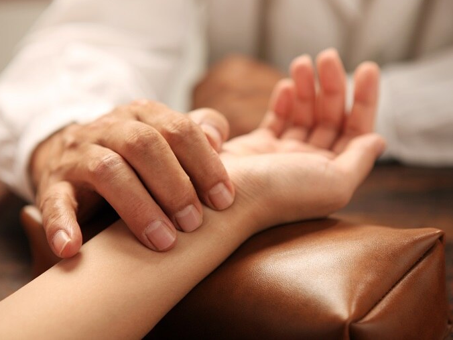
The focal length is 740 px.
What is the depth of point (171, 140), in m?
0.49
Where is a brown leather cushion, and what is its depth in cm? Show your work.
Location: (321, 286)
Opposite edges: (158, 324), (442, 273)
Apparent size = √((442 − 158)² + (324 − 273)²) = 289 px
Actual size ≈ 17.5 cm
Distance = focal length × actual size / apparent size = 740 × 17.5 / 289 = 44.8 cm
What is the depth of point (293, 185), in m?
0.51
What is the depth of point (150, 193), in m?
0.49
